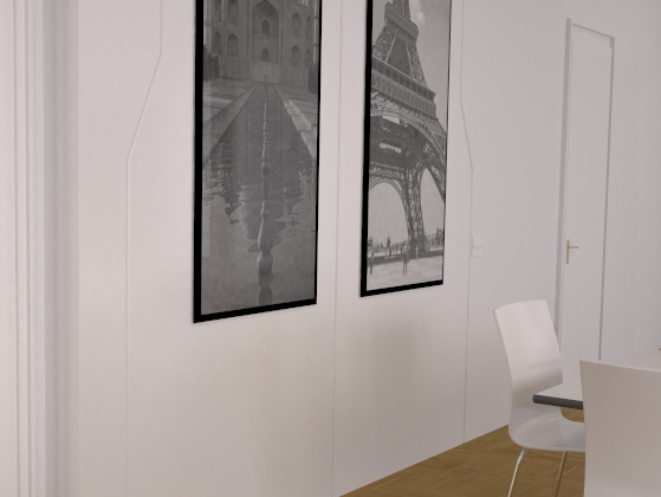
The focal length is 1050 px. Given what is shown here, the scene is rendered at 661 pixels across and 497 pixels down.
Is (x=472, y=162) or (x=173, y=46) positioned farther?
(x=472, y=162)

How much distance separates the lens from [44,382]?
3369 mm

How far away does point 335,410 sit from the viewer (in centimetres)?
457

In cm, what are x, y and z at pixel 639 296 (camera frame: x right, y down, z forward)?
(246, 39, 859)

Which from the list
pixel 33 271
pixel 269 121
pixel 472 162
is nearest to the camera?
pixel 33 271

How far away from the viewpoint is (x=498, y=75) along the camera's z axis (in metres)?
5.77

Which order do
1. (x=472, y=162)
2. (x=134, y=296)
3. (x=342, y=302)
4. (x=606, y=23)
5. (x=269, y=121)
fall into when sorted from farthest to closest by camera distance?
(x=606, y=23) → (x=472, y=162) → (x=342, y=302) → (x=269, y=121) → (x=134, y=296)

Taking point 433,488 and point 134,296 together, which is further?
point 433,488

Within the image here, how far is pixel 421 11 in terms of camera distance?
4.98 meters

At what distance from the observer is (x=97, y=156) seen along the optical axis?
3301mm

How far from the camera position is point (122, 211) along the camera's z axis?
11.2 ft

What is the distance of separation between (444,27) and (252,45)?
154 centimetres

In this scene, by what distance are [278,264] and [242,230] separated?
10.7 inches

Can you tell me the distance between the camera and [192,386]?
375 cm

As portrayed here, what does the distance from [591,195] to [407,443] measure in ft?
10.0

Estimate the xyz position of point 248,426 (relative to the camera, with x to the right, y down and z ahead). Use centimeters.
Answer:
(-32, 69, 405)

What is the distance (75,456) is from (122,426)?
8.1 inches

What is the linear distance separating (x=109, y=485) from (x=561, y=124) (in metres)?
4.51

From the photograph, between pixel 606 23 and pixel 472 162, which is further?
pixel 606 23

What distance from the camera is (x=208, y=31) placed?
3.71 metres

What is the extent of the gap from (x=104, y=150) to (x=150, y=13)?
0.51 m

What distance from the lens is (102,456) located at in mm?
3383

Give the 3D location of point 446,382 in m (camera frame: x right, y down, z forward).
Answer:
(0.59, 0.69, 5.45)
